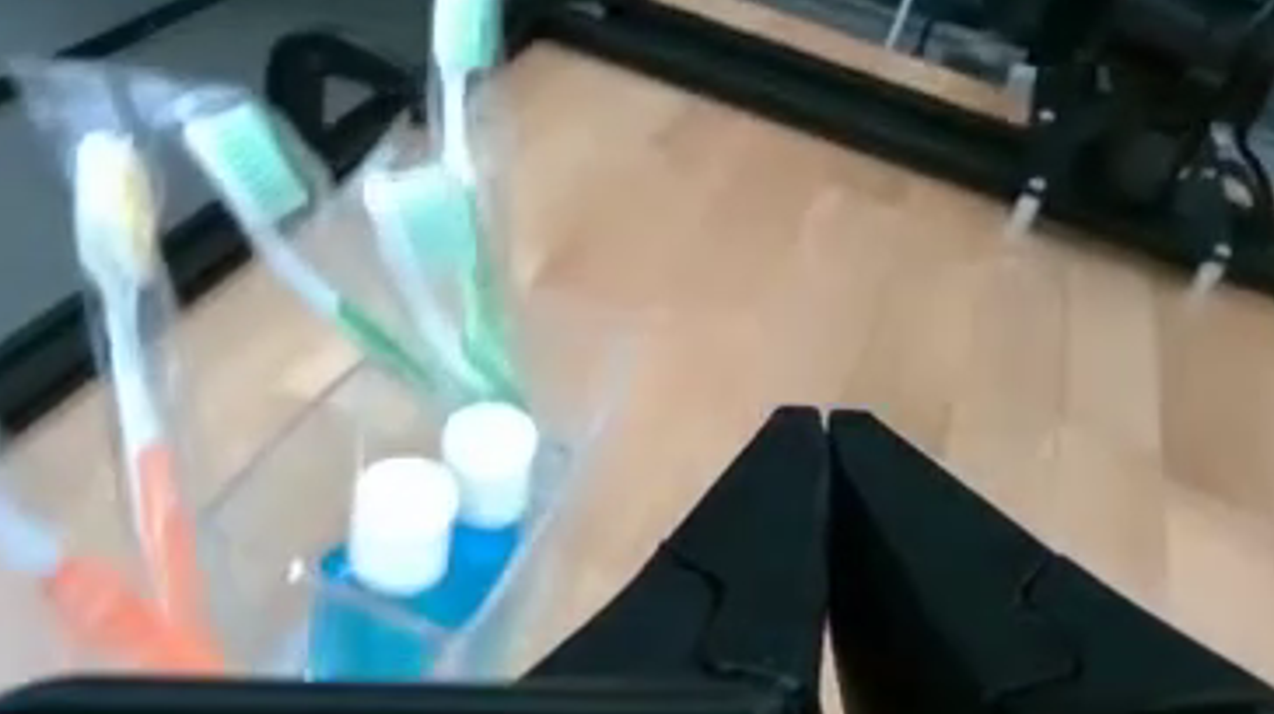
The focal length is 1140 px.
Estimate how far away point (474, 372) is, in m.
0.277
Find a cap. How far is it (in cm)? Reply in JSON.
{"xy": [484, 428], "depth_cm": 27.4}
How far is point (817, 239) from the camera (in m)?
0.578
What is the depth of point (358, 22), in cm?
262.9
